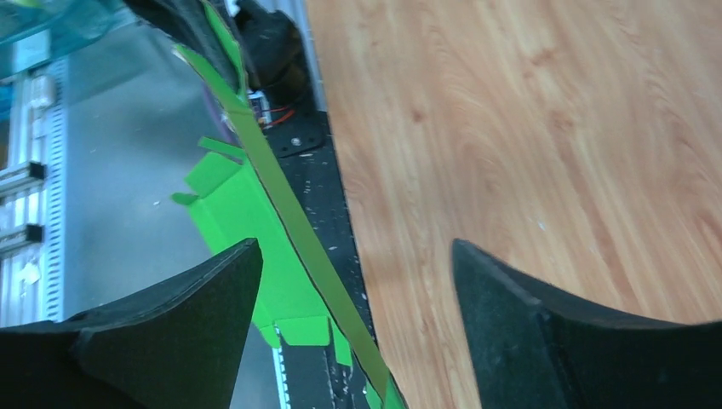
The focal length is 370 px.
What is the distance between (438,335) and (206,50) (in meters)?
0.362

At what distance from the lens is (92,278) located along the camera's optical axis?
21.43 inches

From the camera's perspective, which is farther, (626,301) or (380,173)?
(380,173)

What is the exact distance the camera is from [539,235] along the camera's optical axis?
40.2cm

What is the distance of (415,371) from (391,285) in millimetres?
97

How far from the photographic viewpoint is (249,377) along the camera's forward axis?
1.468 feet

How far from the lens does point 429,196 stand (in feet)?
1.459

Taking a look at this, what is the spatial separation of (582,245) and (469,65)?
0.256 meters

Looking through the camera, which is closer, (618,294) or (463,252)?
(463,252)

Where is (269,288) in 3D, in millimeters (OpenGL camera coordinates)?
(-68, -66, -282)

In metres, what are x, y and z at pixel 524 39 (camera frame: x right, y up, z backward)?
(0.210, 0.205, -0.457)

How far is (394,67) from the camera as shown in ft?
1.628

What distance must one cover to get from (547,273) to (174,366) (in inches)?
15.70

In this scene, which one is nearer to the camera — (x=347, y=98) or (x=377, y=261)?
(x=377, y=261)

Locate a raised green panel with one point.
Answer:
(294, 221)

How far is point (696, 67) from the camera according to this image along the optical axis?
398 millimetres

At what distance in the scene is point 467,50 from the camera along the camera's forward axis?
18.68 inches

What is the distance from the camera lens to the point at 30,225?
0.582 m
